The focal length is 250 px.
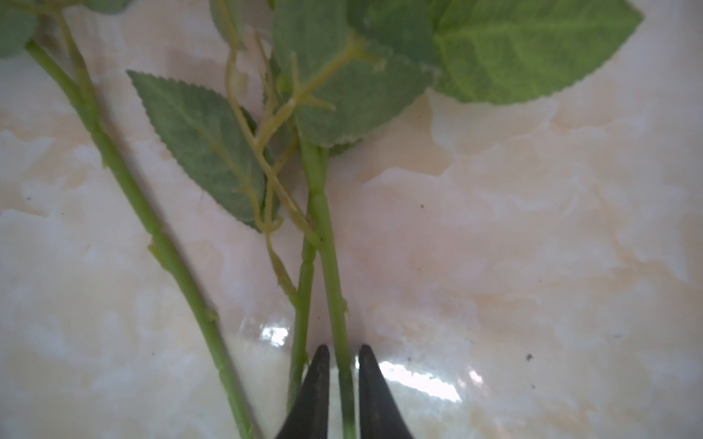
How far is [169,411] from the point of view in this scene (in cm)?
10.8

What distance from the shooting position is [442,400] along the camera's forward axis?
9.9cm

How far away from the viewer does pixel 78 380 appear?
0.109 metres

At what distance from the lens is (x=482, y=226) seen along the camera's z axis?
0.087 meters

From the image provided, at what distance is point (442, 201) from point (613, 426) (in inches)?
4.31

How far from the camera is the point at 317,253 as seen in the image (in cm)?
9.1

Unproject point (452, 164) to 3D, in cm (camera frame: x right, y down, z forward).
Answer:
(3.8, -1.7, 8.4)

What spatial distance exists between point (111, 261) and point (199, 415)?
0.072 metres

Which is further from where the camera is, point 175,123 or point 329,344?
point 329,344

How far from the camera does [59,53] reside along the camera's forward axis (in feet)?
0.275

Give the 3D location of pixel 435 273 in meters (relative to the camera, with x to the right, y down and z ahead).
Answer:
(0.034, 0.019, 0.090)

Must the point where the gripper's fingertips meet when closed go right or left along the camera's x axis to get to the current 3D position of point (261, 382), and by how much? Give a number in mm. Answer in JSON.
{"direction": "left", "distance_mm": 33}

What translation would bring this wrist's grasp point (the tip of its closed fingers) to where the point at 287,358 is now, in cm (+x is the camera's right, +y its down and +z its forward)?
(-2.2, 0.2, 0.6)

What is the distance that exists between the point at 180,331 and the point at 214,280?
2.7cm

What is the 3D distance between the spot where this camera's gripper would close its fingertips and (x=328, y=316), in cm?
1.6

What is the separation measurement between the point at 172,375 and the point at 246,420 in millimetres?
37

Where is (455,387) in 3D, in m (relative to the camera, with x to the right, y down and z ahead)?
(0.045, 0.062, 0.098)

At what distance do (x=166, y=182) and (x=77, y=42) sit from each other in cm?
5.1

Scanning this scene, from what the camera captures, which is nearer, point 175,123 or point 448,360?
point 175,123

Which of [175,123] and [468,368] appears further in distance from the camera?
[468,368]

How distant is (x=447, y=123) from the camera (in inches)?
3.21

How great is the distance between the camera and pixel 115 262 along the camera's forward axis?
0.320ft

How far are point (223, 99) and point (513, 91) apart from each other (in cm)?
8.0

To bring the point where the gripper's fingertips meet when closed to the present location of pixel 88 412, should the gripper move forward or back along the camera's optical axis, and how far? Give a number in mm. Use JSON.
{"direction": "forward", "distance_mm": 17}

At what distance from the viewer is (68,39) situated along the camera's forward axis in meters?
0.079
